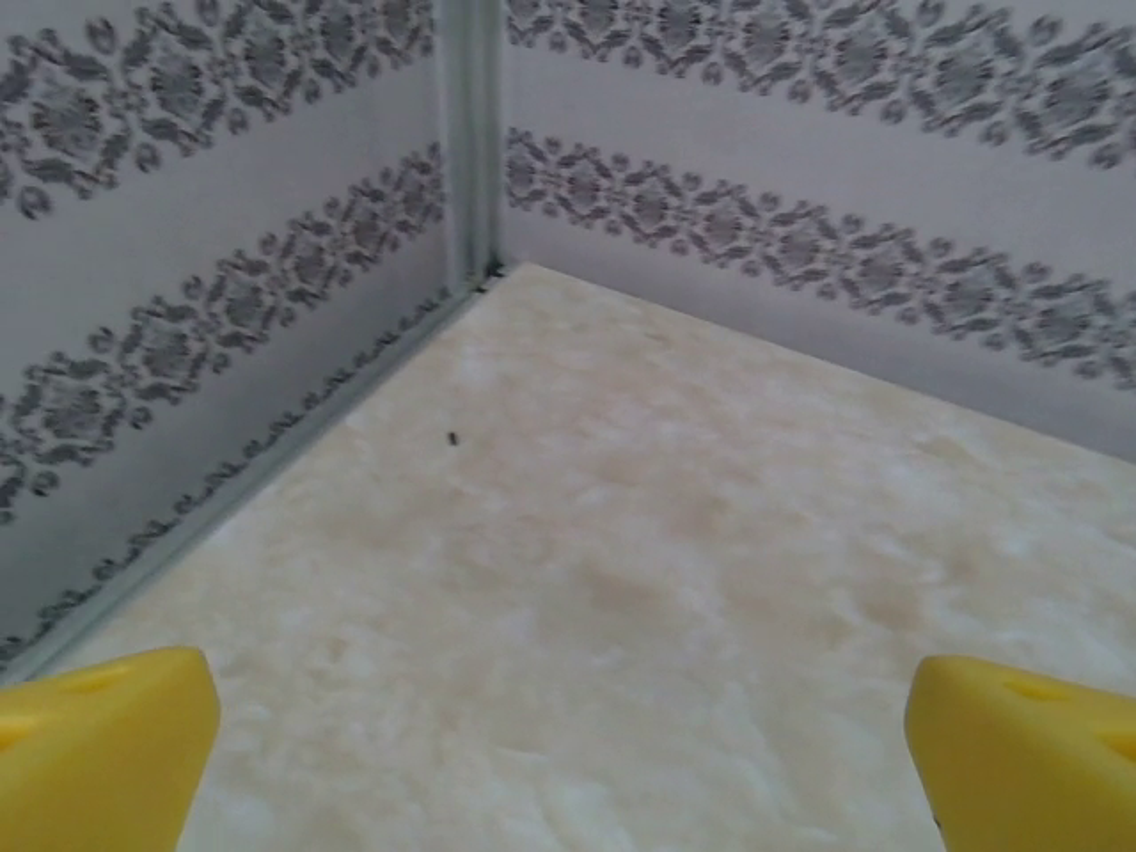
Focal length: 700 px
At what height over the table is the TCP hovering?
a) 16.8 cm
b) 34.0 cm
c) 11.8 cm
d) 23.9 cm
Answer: d) 23.9 cm
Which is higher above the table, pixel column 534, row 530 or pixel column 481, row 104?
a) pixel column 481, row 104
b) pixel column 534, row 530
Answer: a) pixel column 481, row 104
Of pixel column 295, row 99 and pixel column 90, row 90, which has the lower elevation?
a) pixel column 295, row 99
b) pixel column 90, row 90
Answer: a) pixel column 295, row 99
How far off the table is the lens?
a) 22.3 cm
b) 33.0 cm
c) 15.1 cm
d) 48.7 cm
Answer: b) 33.0 cm
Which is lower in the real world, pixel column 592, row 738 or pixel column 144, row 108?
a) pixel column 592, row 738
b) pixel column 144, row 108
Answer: a) pixel column 592, row 738
